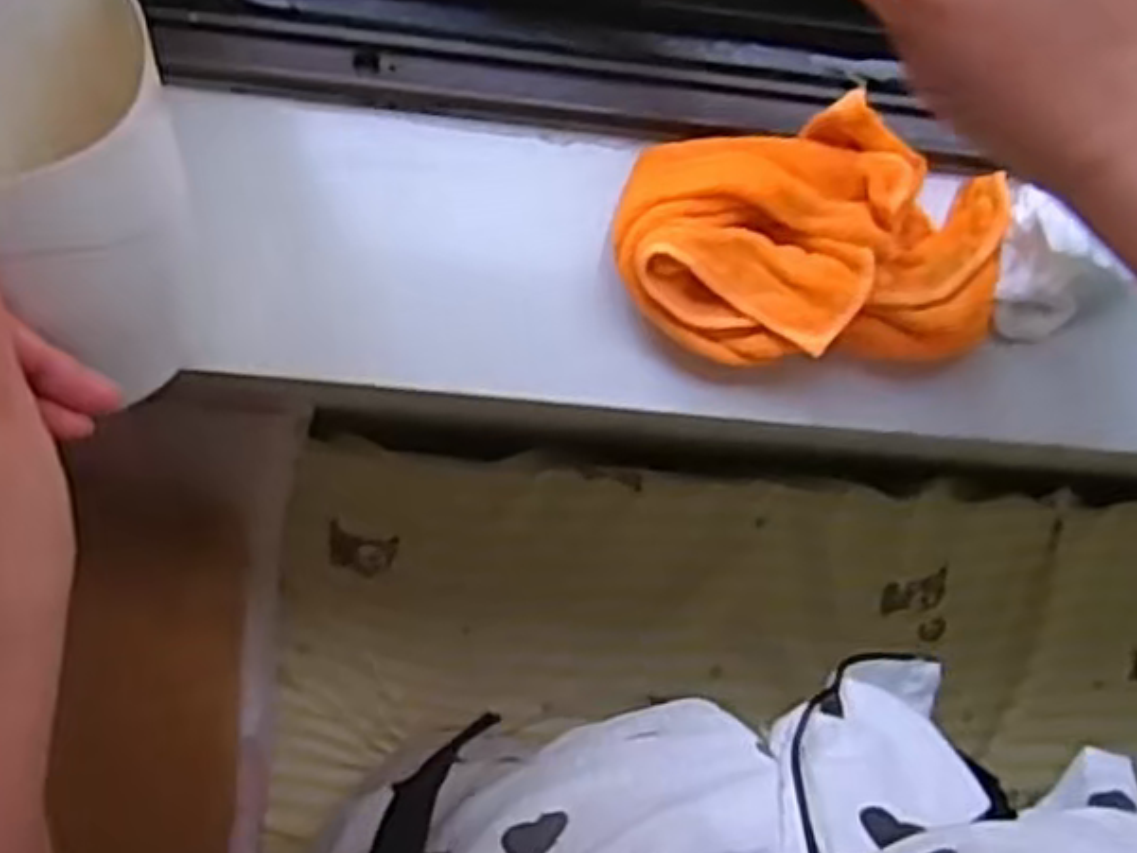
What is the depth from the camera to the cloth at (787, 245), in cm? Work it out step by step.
Opposite edges: (612, 222), (1011, 222)
True span across the line of sight: about 15.7 cm
Span in the image = 1011 - 612 = 399 px
Focal length: about 1260 px
Distance = focal length * true span / span in the image = 1260 * 15.7 / 399 = 49.6 cm
